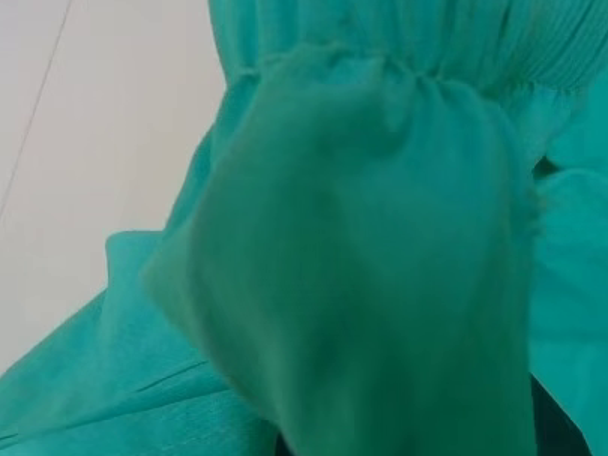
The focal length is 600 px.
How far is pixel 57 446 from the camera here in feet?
0.38

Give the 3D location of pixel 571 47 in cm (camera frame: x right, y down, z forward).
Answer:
(3.9, -2.7, 8.5)

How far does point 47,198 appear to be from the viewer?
266 mm

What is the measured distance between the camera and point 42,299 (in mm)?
238

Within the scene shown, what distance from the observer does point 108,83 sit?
29.3 cm

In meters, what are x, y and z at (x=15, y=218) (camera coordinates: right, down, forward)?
(-0.123, -0.004, 0.266)

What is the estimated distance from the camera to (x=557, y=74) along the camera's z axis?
0.09 meters

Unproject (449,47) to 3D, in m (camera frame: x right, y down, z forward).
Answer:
(0.017, -0.021, 0.069)

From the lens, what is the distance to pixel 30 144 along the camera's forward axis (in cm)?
28.8

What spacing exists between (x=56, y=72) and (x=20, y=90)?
2.0 cm

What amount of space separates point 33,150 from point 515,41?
0.26 meters

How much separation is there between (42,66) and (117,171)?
9.7cm

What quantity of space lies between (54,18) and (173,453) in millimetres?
300

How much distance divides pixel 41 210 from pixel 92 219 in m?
0.03

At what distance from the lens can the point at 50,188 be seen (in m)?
0.27

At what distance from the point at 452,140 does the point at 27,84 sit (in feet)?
0.98

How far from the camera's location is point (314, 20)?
68mm

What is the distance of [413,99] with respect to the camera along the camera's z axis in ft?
0.21
